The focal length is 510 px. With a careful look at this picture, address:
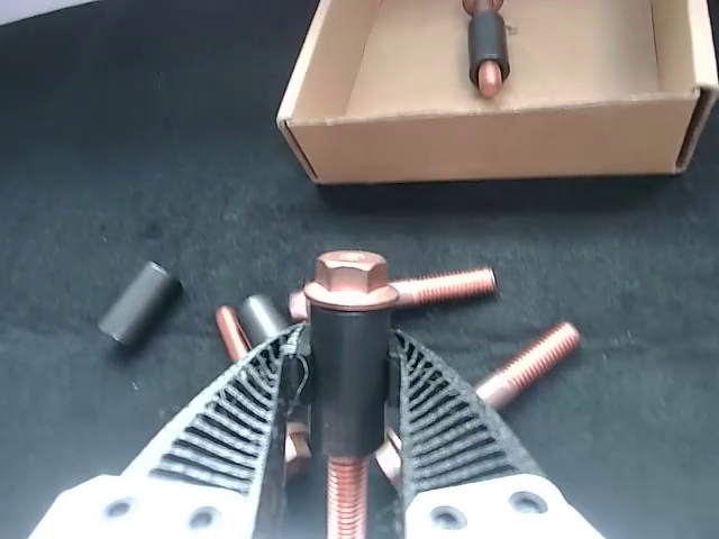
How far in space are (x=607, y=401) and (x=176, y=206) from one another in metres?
0.23

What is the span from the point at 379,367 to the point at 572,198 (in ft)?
0.43

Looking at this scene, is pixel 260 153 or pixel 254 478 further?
pixel 260 153

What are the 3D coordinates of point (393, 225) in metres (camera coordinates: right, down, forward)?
(0.017, -0.017, 0.232)

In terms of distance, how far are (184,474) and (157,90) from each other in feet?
1.14

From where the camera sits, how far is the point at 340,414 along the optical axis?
118 millimetres

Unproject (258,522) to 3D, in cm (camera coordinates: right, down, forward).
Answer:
(-1.5, 3.9, 7.7)

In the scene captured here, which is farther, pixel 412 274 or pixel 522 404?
pixel 412 274

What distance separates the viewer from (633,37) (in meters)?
0.24

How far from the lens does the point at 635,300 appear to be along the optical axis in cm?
17.8

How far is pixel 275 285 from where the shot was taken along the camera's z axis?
0.23 metres

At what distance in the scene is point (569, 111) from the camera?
182 millimetres

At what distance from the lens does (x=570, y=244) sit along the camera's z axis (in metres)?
0.20

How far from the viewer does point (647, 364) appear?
0.544 feet

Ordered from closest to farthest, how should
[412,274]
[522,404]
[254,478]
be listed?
1. [254,478]
2. [522,404]
3. [412,274]

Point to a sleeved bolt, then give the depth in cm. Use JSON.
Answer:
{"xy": [349, 381], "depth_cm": 11.6}

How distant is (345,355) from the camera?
4.54 inches

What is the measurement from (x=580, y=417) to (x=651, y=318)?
0.138 ft
